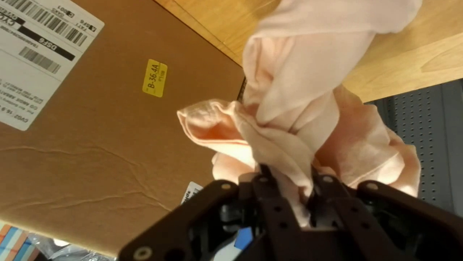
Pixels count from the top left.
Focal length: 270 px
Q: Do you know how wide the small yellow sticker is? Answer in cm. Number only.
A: 2.8
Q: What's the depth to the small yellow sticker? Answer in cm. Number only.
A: 34.2
